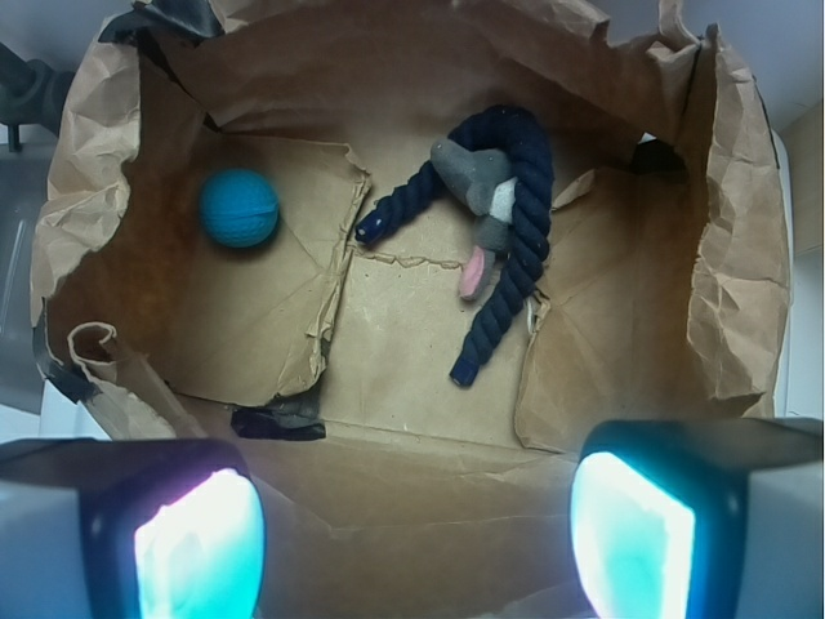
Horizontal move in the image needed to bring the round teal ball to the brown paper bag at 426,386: right.
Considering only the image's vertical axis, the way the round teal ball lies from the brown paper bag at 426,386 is up.
